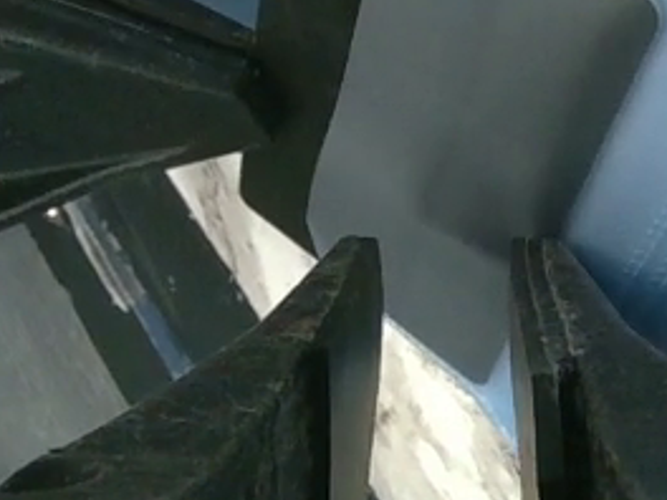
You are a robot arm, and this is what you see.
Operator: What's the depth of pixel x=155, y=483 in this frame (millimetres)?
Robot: 73 mm
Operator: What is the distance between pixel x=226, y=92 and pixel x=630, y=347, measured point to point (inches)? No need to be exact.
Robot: 3 in
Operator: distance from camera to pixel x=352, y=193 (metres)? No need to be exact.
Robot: 0.17 m
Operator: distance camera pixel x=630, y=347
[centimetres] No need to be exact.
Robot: 10 cm
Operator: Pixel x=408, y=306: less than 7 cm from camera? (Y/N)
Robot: N
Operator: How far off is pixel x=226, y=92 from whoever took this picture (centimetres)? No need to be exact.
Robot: 16 cm
